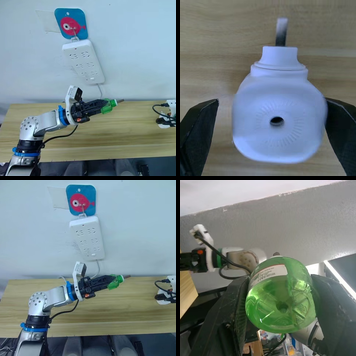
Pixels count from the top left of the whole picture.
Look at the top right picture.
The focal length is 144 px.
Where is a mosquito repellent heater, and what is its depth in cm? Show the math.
Pixel: (278, 121)
Endpoints: (274, 162), (285, 46)
Apparent size = √((285 − 274)² + (162 − 46)²) = 117 px
Actual size ≈ 6.8 cm
Distance = focal length × actual size / apparent size = 144 × 6.8 / 117 = 8.4 cm
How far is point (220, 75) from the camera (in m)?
0.114
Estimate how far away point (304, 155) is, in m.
0.083
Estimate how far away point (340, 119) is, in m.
0.078
